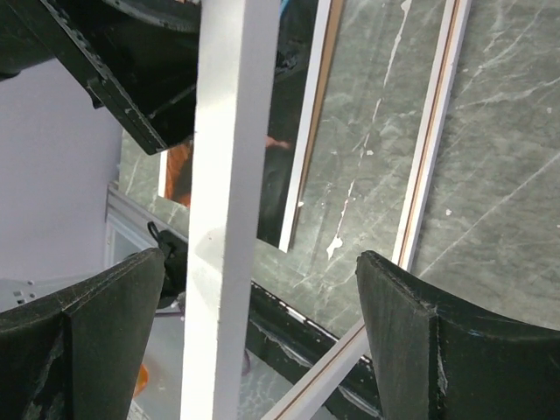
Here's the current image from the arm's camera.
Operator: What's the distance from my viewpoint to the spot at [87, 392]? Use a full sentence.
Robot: The spot at [87, 392] sits 0.088 m from the camera.
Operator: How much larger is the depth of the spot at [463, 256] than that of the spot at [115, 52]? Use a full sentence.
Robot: Relative to the camera, the spot at [463, 256] is deeper than the spot at [115, 52] by 0.279 m.
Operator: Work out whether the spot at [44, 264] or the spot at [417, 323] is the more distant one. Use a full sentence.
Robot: Comparing how far the spot at [44, 264] and the spot at [417, 323] are from the camera, the farther is the spot at [44, 264].
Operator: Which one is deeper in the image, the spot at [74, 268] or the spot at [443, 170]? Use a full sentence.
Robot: Measured from the camera, the farther of the spot at [443, 170] and the spot at [74, 268] is the spot at [74, 268].
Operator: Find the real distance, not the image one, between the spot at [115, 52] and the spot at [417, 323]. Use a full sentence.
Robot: From the spot at [115, 52] to the spot at [417, 323] it is 0.132 m.
